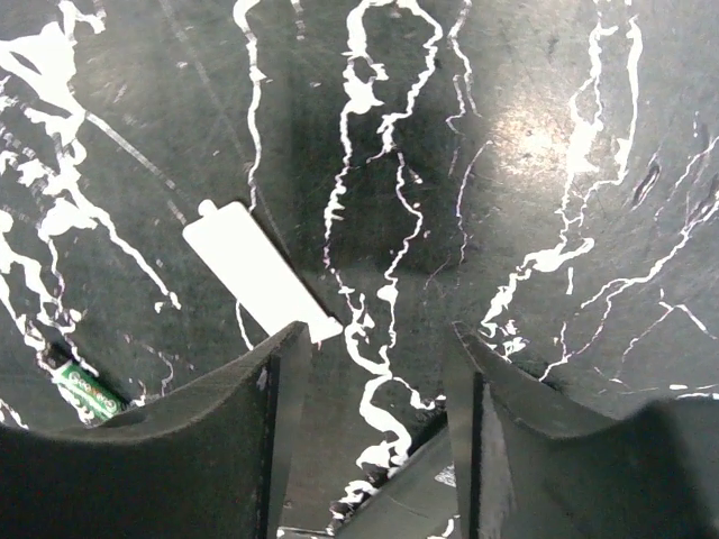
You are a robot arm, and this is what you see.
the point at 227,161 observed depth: 15.3 cm.
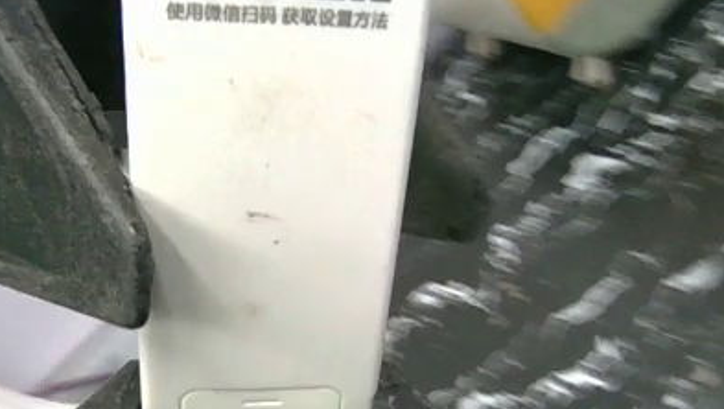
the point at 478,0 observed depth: 58.6 cm.
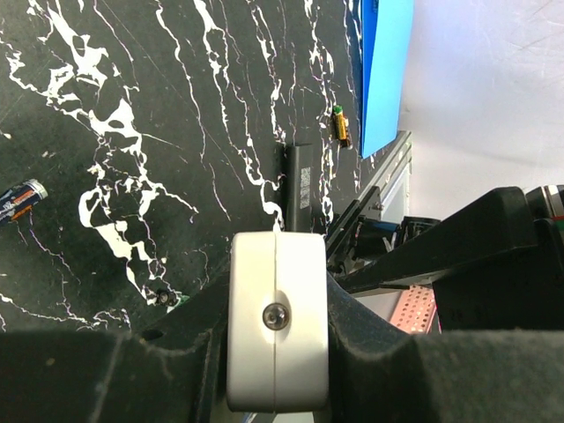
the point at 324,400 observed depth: 8.2 cm.
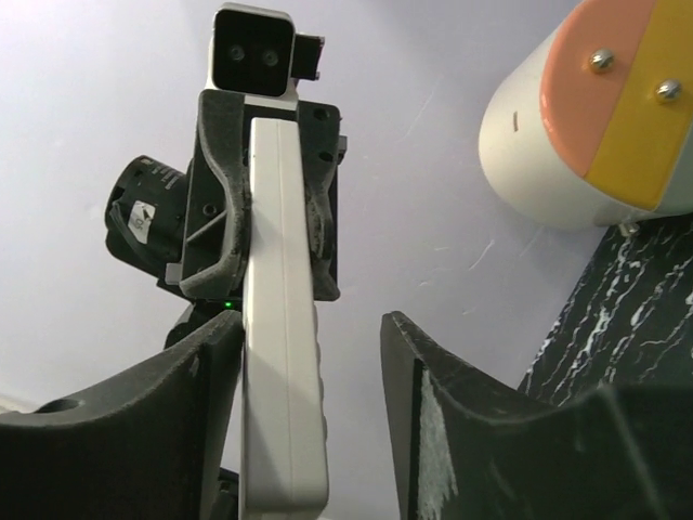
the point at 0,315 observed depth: 73.6 cm.
